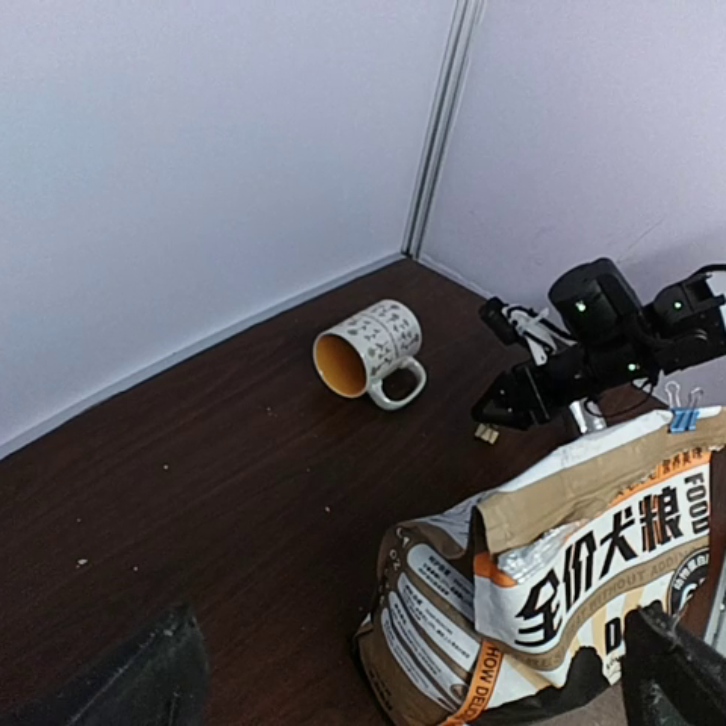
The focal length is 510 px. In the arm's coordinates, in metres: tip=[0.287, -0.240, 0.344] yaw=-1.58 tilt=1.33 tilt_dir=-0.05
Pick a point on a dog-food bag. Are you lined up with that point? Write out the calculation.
Dog-food bag: pixel (508, 590)
Where the gripper would land if lowered vertically: below the picture
Gap right in the picture ~ 0.062 m
Gap up in the picture ~ 0.071 m
Picture right, in the arm's axes = (cos(yaw), sin(yaw)) = (cos(-1.58), sin(-1.58)) = (-0.009, -1.000)
Picture up, in the arm's axes = (-sin(yaw), cos(yaw)) = (1.000, -0.009)
Move = gap right * picture right + gap up * picture up = 0.062 * (-0.009, -1.000) + 0.071 * (1.000, -0.009) = (0.070, -0.063) m
Target = tip + move = (0.287, -0.240) + (0.070, -0.063) = (0.357, -0.303) m
Distance to move = sqrt(0.070**2 + (-0.063)**2) = 0.094 m
Lined up (within 0.02 m)? 0.094 >= 0.02, so no
